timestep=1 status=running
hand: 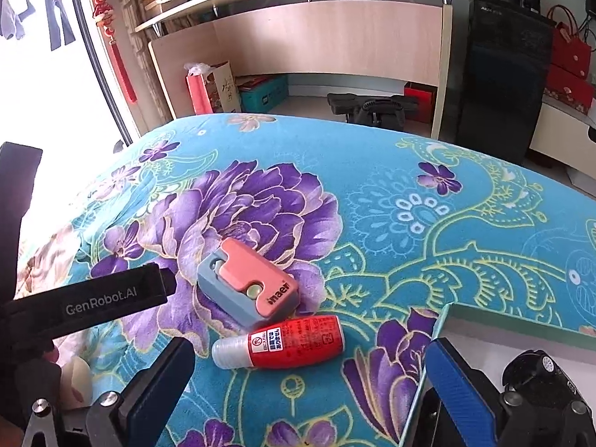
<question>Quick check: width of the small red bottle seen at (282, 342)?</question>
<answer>26 mm</answer>
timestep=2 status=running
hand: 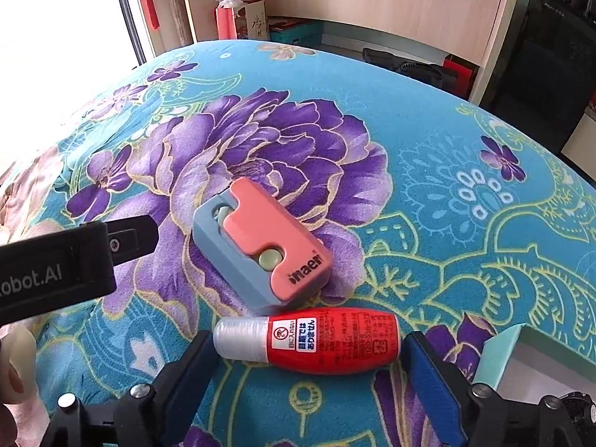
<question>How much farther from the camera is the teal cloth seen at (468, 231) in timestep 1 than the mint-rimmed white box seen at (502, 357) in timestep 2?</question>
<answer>107 mm</answer>
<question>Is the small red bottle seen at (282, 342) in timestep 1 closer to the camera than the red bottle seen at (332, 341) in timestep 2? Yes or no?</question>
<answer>no</answer>
